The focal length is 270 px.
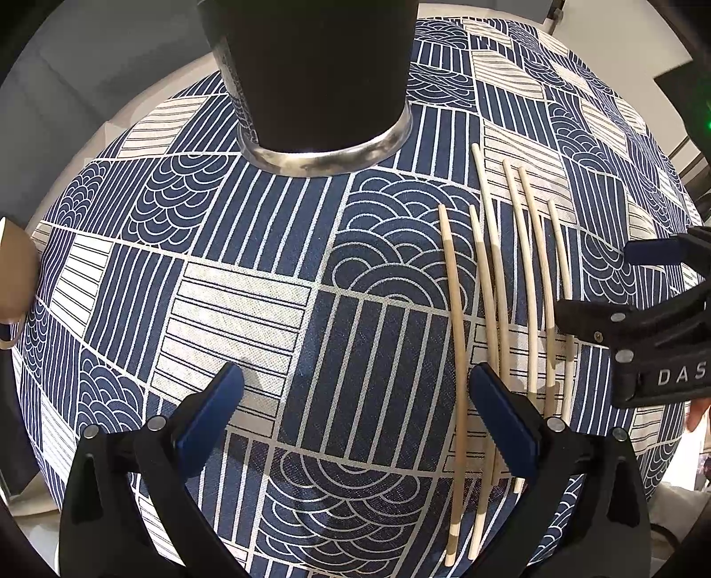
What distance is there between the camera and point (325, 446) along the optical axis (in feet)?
0.340

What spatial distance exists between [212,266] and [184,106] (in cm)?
18.0

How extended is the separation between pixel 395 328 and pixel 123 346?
152 mm

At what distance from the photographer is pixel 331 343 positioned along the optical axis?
0.116m

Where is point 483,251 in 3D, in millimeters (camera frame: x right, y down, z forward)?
(65, -19, 126)

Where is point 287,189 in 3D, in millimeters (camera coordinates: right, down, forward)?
(-36, -55, 139)

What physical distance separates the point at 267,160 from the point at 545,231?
169 millimetres

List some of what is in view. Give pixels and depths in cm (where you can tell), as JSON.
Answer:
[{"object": "black cup", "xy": [310, 89], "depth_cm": 9.4}, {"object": "beige mug", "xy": [13, 276]}, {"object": "blue-and-white patterned tablecloth", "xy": [244, 289], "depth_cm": 12.3}]

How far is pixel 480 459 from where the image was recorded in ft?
0.327

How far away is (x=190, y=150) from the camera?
0.151 m

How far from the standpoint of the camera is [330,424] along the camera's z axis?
0.106m

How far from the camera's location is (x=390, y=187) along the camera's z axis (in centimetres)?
13.8

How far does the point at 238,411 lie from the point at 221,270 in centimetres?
6.9

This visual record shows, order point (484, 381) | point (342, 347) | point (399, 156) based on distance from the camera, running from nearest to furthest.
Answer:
point (484, 381) < point (342, 347) < point (399, 156)

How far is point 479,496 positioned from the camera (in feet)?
0.307

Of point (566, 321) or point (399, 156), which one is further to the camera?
point (399, 156)

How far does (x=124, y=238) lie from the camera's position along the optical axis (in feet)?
0.435

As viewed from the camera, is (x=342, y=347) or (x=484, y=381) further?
(x=342, y=347)
